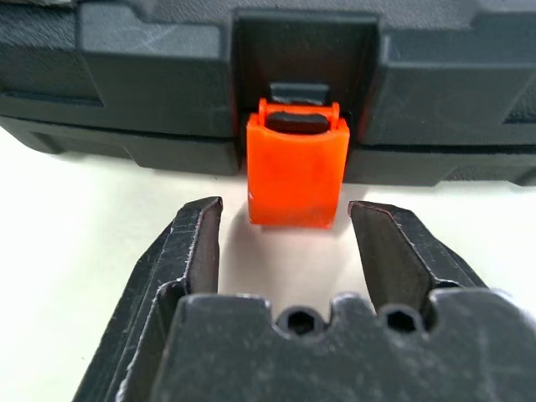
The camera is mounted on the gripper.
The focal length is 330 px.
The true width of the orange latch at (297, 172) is 2.8 centimetres.
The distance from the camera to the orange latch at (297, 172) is 9.4 centimetres.
